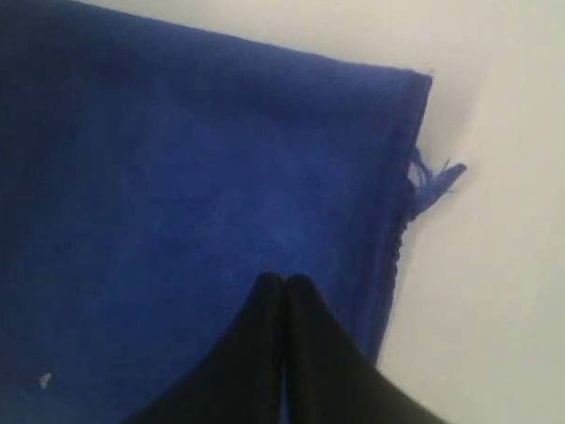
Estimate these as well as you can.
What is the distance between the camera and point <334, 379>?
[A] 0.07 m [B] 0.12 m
A
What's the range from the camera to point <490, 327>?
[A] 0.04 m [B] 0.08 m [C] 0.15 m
C
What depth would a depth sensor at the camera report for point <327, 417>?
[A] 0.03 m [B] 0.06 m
B
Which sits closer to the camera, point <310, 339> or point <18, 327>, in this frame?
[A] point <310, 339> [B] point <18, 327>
A
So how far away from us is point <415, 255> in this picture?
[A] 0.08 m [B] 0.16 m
B
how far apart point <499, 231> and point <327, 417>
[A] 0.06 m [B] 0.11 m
B
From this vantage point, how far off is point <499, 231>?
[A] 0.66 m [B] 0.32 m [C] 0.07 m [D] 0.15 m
D
